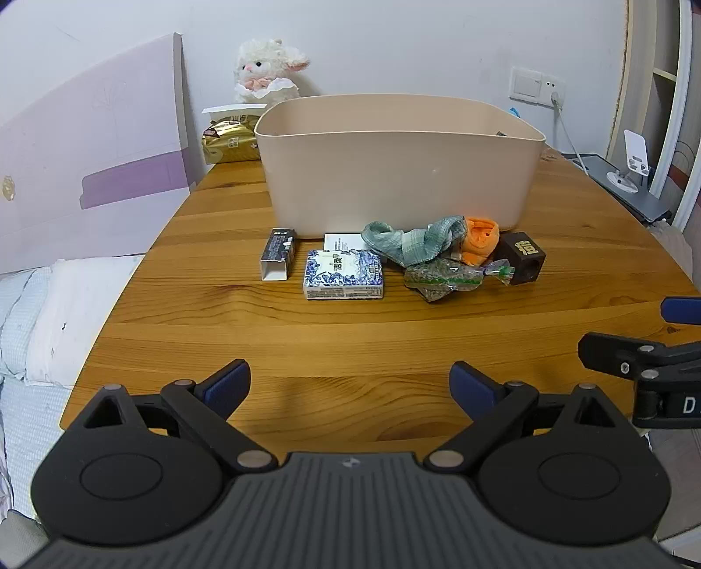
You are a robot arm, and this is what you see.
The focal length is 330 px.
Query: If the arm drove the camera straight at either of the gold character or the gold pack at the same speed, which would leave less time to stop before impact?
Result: the gold character
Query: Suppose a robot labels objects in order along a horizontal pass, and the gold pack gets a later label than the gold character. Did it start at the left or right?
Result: right
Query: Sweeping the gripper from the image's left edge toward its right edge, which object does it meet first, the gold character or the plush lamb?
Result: the plush lamb
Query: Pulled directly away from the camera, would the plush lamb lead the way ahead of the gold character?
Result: yes
